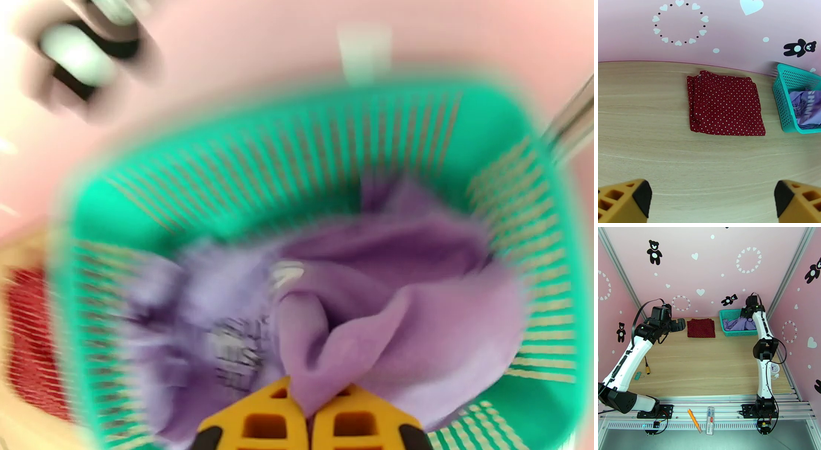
When the point at [143, 148] and the point at [327, 29] are compared by distance to the camera, the closer is the point at [327, 29].
The distance between the lens and the basket located at [222, 140] is 7 in.
The distance between the lens and the point at [359, 259] is 8 in.
The nearer to the camera, of the point at [234, 307] and the point at [222, 153], is the point at [222, 153].
From the viewpoint of this photo, the point at [102, 202] is 8 in away.
The point at [194, 208] appears at a camera distance of 10 in.
